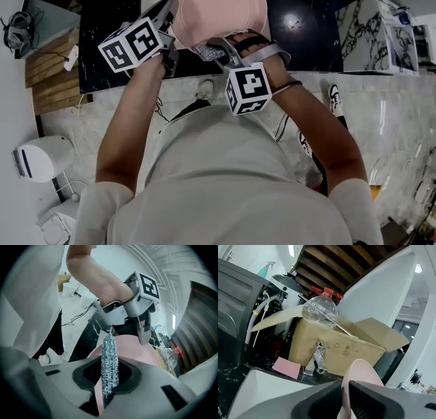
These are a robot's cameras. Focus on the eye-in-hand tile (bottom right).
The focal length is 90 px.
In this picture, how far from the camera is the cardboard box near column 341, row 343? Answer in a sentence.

Along the camera's viewing axis, the cardboard box near column 341, row 343 is 16.8 inches out.

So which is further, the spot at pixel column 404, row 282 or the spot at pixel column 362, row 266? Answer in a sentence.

Checking the spot at pixel column 404, row 282 against the spot at pixel column 362, row 266, the farther from the camera turns out to be the spot at pixel column 362, row 266.

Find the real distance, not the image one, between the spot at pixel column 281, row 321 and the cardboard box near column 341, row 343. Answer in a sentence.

The segment joining the spot at pixel column 281, row 321 and the cardboard box near column 341, row 343 has a length of 11.4 inches.

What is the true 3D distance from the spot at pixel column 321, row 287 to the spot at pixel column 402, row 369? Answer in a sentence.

From the spot at pixel column 321, row 287 to the spot at pixel column 402, row 369 it is 95.1 inches.

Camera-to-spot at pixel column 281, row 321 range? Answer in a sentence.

Relative to the camera, the spot at pixel column 281, row 321 sits at a depth of 14.0 inches.

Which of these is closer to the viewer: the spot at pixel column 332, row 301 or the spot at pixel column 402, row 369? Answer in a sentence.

Between the spot at pixel column 332, row 301 and the spot at pixel column 402, row 369, the lens is nearest to the spot at pixel column 332, row 301.

